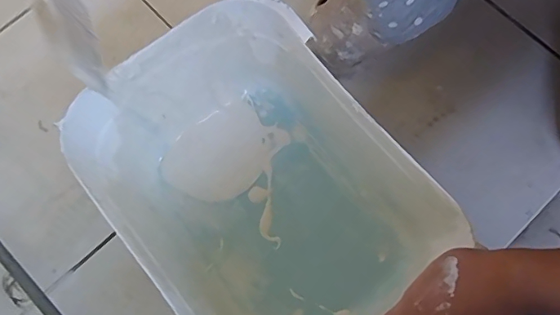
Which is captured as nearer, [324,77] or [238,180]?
[324,77]

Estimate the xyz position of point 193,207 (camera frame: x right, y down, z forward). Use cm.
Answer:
(-9.1, 5.4, 50.0)

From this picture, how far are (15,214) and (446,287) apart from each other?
0.47m

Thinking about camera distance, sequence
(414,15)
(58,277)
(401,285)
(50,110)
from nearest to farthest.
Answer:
(414,15)
(401,285)
(58,277)
(50,110)

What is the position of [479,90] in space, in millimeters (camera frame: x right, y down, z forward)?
(235, -79, 525)

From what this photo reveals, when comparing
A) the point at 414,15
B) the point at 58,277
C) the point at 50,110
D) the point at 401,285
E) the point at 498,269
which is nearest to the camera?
the point at 498,269

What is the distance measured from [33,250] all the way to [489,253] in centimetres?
46.0

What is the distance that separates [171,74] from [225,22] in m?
0.07

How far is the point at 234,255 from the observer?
0.49m

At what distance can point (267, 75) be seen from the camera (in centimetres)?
50.6

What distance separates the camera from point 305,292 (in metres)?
0.48

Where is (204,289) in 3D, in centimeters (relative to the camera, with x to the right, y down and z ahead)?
(-7.5, 13.5, 47.1)

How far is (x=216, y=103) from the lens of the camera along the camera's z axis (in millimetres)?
513

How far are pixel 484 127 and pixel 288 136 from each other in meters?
0.22

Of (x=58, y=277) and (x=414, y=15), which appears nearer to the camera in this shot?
(x=414, y=15)

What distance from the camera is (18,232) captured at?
52.2 cm

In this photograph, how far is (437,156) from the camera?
1.639ft

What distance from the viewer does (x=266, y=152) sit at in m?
0.52

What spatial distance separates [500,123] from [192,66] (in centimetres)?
34.5

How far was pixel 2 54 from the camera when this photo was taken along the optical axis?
605 mm

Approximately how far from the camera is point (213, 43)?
0.45 metres

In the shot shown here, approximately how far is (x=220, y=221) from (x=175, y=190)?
5.9 cm
